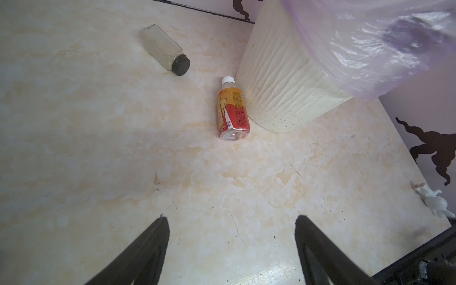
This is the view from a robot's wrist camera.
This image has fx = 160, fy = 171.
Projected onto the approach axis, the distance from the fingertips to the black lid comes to 304 mm.
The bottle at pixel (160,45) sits 357 mm from the gripper's fingertips.
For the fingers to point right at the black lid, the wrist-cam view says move up.
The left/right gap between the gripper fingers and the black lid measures 102 mm to the left.
